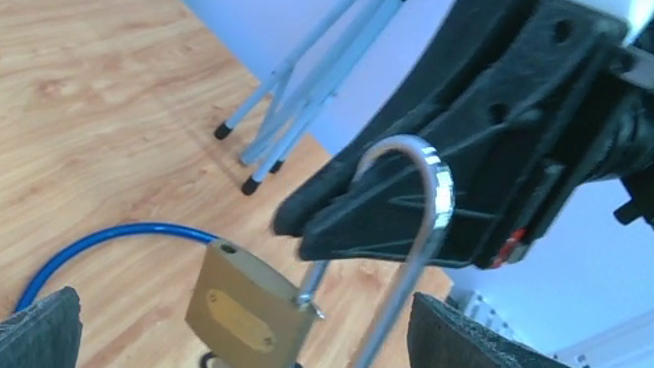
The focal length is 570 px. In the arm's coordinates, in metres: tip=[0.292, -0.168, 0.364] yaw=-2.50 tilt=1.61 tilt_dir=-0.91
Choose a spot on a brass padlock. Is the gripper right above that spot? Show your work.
Brass padlock: pixel (254, 316)
Going straight down, the gripper lands: below the picture
Gap right in the picture: about 0.041 m
Gap up in the picture: about 0.041 m
Picture right, in the arm's axes = (cos(yaw), sin(yaw)) = (cos(-2.50), sin(-2.50)) = (-0.801, -0.598)
Picture up, in the arm's axes = (-sin(yaw), cos(yaw)) = (0.598, -0.801)
Move = gap right * picture right + gap up * picture up = 0.041 * (-0.801, -0.598) + 0.041 * (0.598, -0.801) = (-0.008, -0.057) m
Target = tip + move = (0.292, -0.168) + (-0.008, -0.057) = (0.284, -0.225) m
Distance to move = sqrt((-0.008)^2 + (-0.057)^2) = 0.058 m
Lined up (within 0.02 m)? 0.058 >= 0.02, so no
